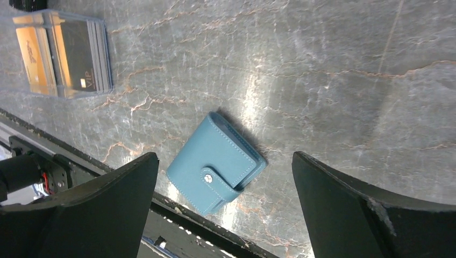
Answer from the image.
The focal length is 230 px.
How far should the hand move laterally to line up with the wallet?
Left 0.9 cm
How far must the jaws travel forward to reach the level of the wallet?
4.4 cm
